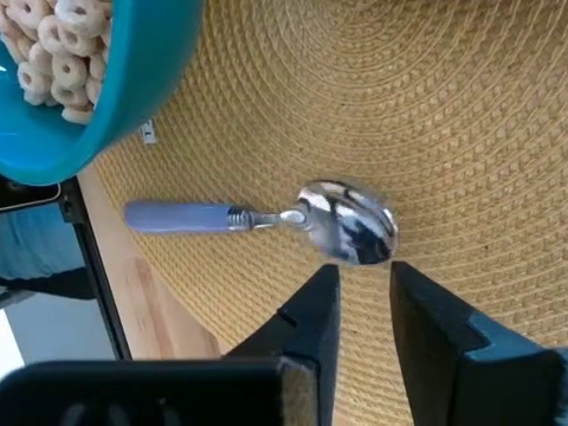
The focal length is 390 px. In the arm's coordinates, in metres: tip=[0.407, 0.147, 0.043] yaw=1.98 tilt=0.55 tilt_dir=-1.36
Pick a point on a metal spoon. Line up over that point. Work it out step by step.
Metal spoon: at (346, 220)
Spot straight below the gripper: (414, 240)
Offset right in the image ≈ -0.025 m
Offset up in the image ≈ 0.006 m
Image right, in the arm's axes = (cos(yaw), sin(yaw)) = (cos(1.98), sin(1.98)) = (-0.398, 0.917)
Image up, in the arm's axes = (-sin(yaw), cos(yaw)) = (-0.917, -0.398)
Move = offset right × image right + offset up × image up = -0.025 × (-0.398, 0.917) + 0.006 × (-0.917, -0.398) = (0.004, -0.025) m
Goal = tip + move = (0.407, 0.147) + (0.004, -0.025) = (0.411, 0.122) m
Distance to move = √(0.004² + (-0.025)²) = 0.025 m
Lined up before the move (within 0.02 m)? 0.025 ≥ 0.02, so no
